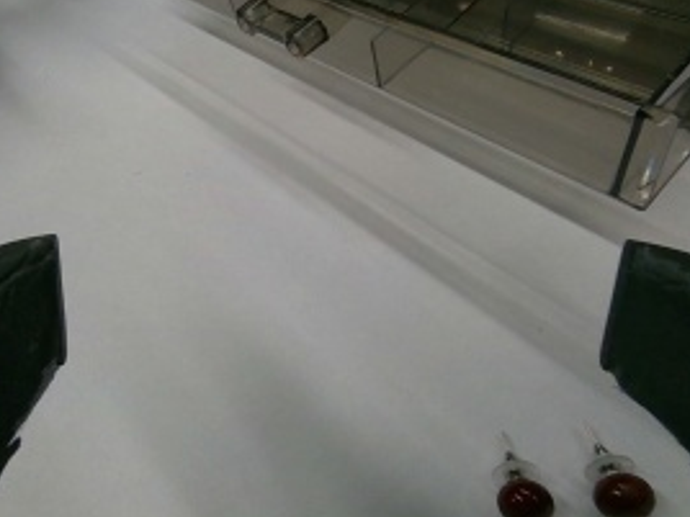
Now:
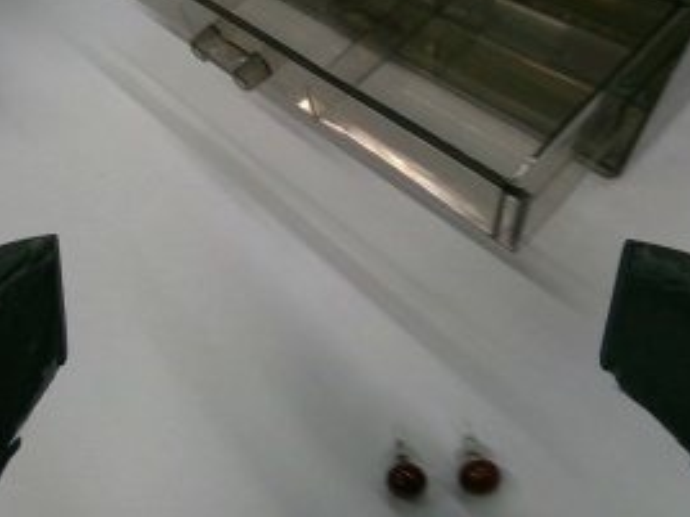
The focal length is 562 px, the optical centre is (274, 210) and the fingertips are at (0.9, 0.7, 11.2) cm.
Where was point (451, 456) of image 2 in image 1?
[578, 471]
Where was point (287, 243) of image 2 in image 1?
[347, 232]
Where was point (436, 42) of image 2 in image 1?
[501, 18]
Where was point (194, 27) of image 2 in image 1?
[238, 2]
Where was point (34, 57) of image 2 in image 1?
[68, 68]
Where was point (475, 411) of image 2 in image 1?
[600, 415]
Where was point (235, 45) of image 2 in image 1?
[285, 12]
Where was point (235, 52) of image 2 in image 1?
[286, 19]
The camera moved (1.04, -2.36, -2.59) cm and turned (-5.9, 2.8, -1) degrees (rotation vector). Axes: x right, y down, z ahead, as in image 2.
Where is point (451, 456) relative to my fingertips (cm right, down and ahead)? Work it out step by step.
In image 1: (578, 471)
Lens distortion: small
With the camera's turn undone = (578, 471) rotated by (5.9, -2.8, 1) degrees = (528, 403)
Disparity in x = 528 - 451 = 77 px
Pixels from centre = 528 - 274 = 254 px
Depth = (focal length · move right - pixels from centre · move ahead) / disparity = (562 · 1.04 - 254 · (-2.59)) / 77 = (584.48 - (-657.86)) / 77 = 1242.34 / 77 = 16.1 cm
Right of the camera = (x - centre x) · depth / focal length = (451 - 274) · 16.1 / 562 = 5.1 cm
Down from the camera = (y - centre y) · depth / focal length = (456 - 210) · 16.1 / 562 = 7.0 cm
Offset = (right, down, depth) - fingertips = (5.1, 7.0, 16.1) - (0.9, 0.7, 11.2) = (4.2, 6.3, 4.9) cm
Between the fingers? no
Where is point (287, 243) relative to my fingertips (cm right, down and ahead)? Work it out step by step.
In image 1: (347, 232)
Lens distortion: small
With the camera's turn undone = (347, 232) rotated by (5.9, -2.8, 1) degrees = (319, 175)
Disparity in y = 175 - 243 = -68 px
Pixels from centre = 175 - 210 = -35 px
Depth = (focal length · move down - pixels from centre · move ahead) / disparity = (562 · (-2.36) - (-35) · (-2.59)) / (-68) = (-1326.32 - 90.65) / (-68) = -1416.97 / (-68) = 20.8 cm
Right of the camera = (x - centre x) · depth / focal length = (287 - 274) · 20.8 / 562 = 0.5 cm
Down from the camera = (y - centre y) · depth / focal length = (243 - 210) · 20.8 / 562 = 1.2 cm
Offset = (right, down, depth) - fingertips = (0.5, 1.2, 20.8) - (0.9, 0.7, 11.2) = (-0.4, 0.5, 9.6) cm
Between the fingers? no
